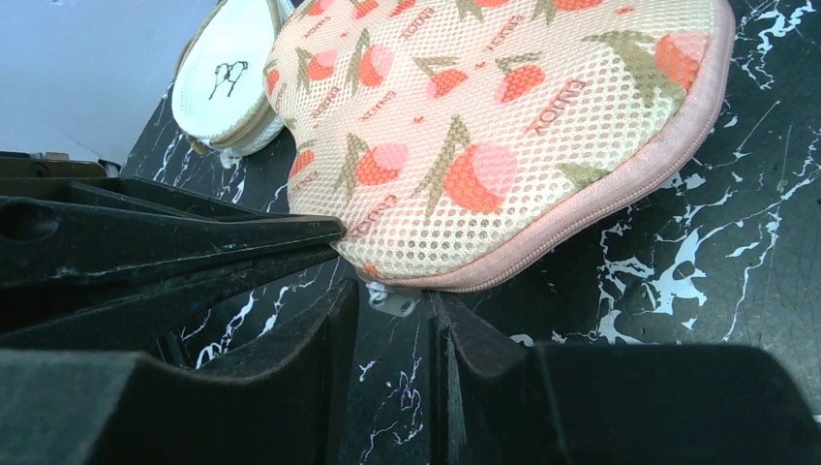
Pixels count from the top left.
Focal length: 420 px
What distance lies between the laundry bag near [491, 116] and the tips of the gripper? Tell me briefly.
Close to 2.7 inches.
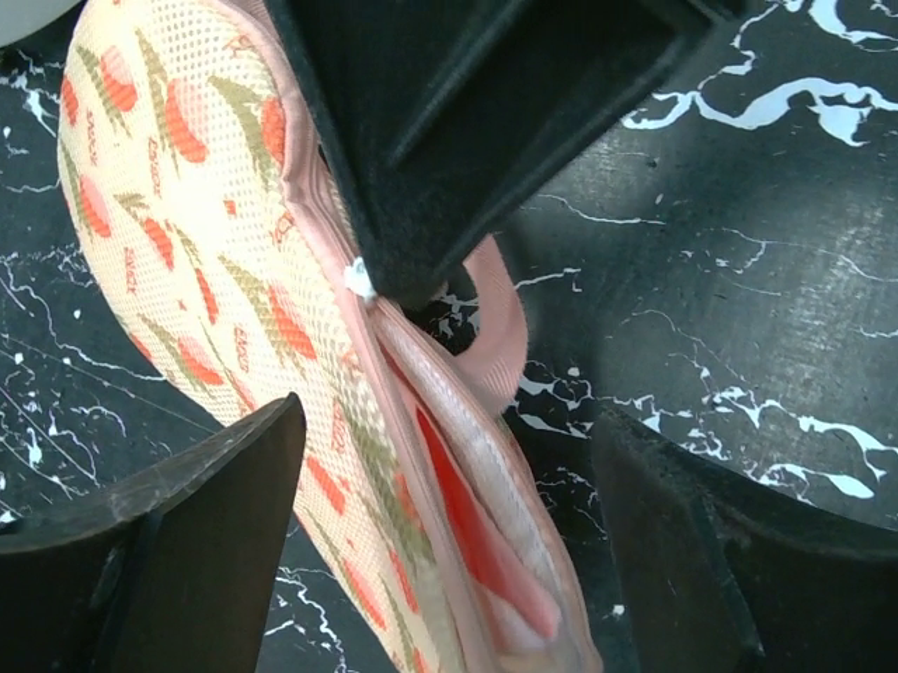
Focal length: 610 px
What distance lies between the bag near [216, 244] and the tips of the gripper? Tell me briefly.
Close to 4.1 inches.
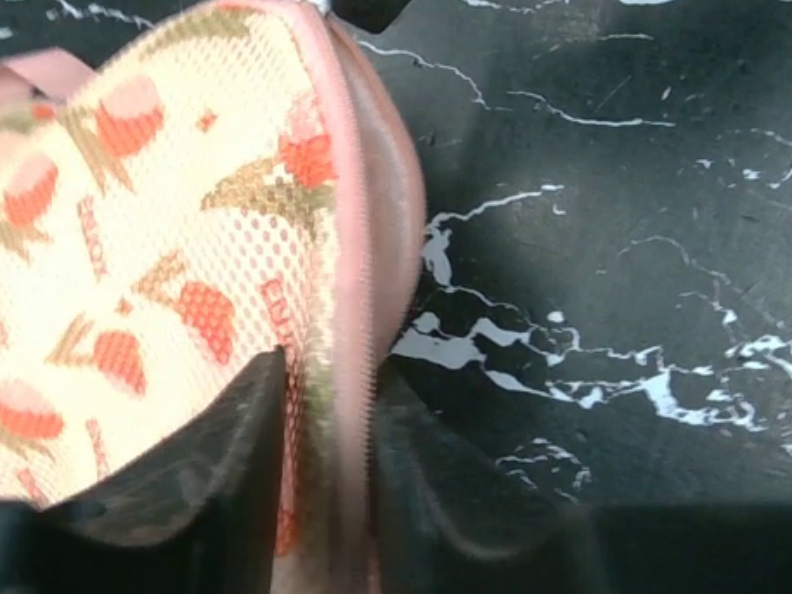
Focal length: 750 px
What distance lies between the bag near [118, 232] and the tips of the gripper? Tell me briefly.
Close to 2.7 inches.
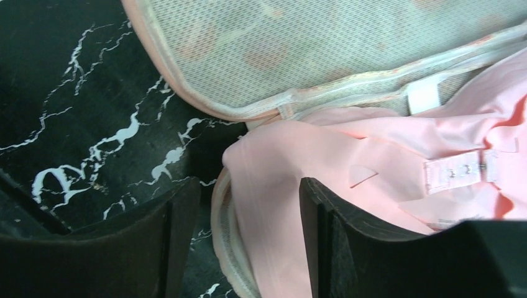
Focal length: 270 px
What distance lies between the bra and the tips of the gripper? Tell me briefly.
Close to 4.2 inches.
